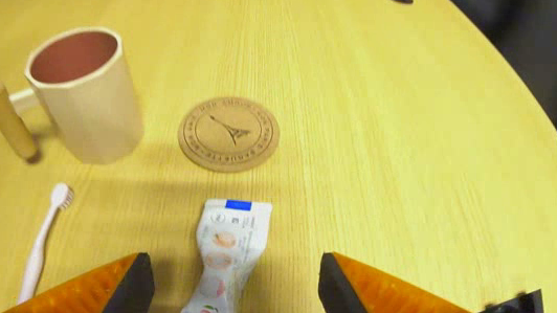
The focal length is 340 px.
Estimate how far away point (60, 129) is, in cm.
24.2
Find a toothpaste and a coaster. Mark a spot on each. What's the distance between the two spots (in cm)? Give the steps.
Toothpaste: at (221, 294), depth ≈ 17.3 cm
Coaster: at (228, 134), depth ≈ 31.1 cm
Gap in the image plane ≈ 10.0 cm
Depth gap = 31.1 - 17.3 = 13.8 cm
Distance = √(gap in the image plane² + depth gap²) = √(10.0² + 13.8²) = 17.0 cm
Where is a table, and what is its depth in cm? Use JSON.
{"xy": [380, 148], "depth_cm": 29.7}
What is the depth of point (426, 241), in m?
0.222
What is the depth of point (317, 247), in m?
0.226
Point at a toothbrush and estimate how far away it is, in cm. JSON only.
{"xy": [42, 242], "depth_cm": 21.8}
